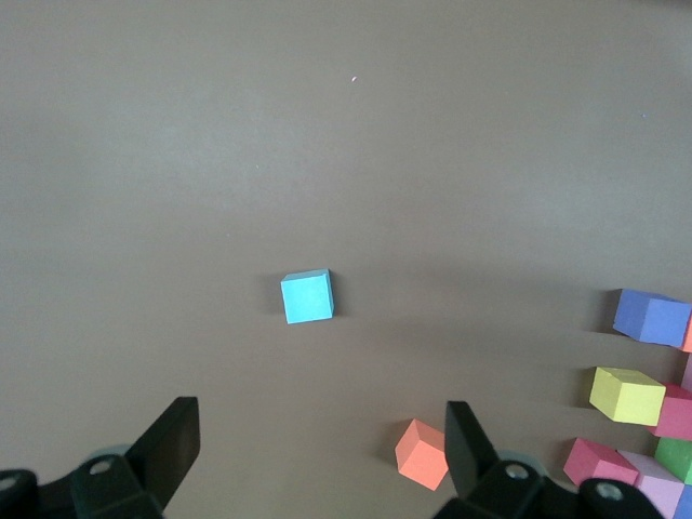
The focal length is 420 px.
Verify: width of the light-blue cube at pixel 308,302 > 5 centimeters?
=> Yes.
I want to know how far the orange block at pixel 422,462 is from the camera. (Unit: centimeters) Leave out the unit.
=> 59.1
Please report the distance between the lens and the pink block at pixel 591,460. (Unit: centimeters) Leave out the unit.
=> 60.7
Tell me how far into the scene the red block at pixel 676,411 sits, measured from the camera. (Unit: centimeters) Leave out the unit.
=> 58.1
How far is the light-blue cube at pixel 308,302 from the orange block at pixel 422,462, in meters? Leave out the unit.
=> 0.280
